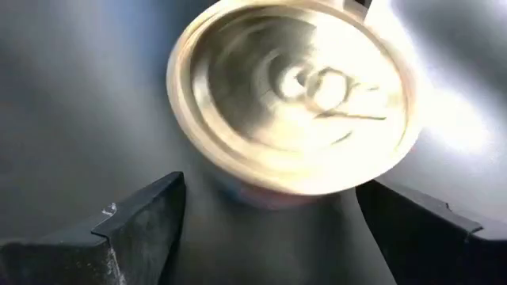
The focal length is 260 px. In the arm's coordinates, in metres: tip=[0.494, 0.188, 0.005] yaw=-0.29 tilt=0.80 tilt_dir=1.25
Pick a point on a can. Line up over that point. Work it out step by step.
Can: at (291, 90)
Spot straight below the gripper: (277, 185)
Gap right in the image ≈ 0.000 m
Gap up in the image ≈ 0.020 m
Image right, in the arm's axes = (cos(yaw), sin(yaw)) = (cos(-0.29), sin(-0.29)) = (0.958, -0.286)
Image up, in the arm's axes = (-sin(yaw), cos(yaw)) = (0.286, 0.958)
Move = gap right · image right + gap up · image up = 0.000 · (0.958, -0.286) + 0.020 · (0.286, 0.958) = (0.006, 0.019) m
Goal = tip + move = (0.494, 0.188) + (0.006, 0.019) = (0.500, 0.207) m
Length of the move = √(0.006² + 0.019²) = 0.01992 m
Lined up already (within 0.02 m)? 0.01992 < 0.02, so yes
